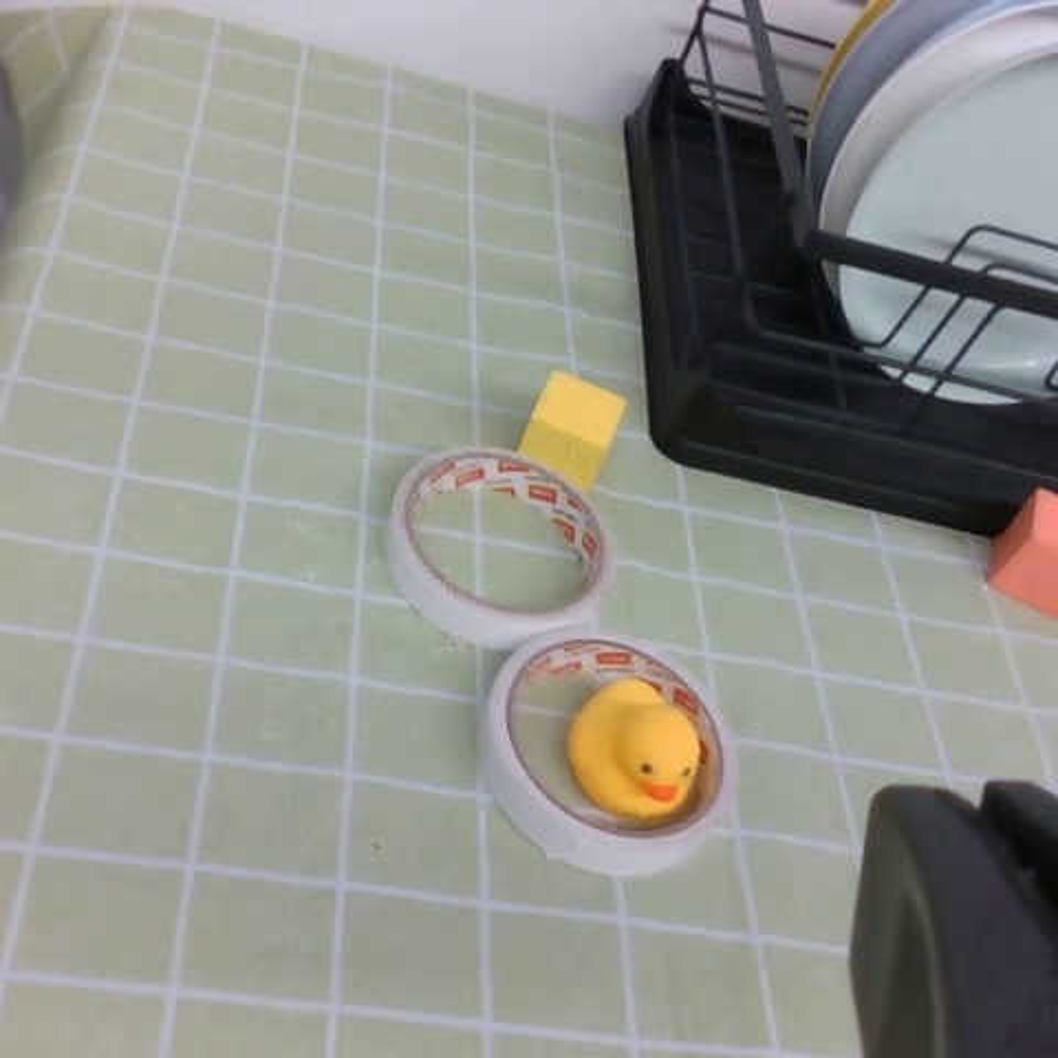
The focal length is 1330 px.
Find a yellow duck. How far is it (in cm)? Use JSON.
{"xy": [631, 748], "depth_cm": 46.3}
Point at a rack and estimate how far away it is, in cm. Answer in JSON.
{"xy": [770, 395], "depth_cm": 60.9}
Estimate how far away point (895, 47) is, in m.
0.63
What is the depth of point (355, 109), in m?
0.76
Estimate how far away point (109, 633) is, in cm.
47.6
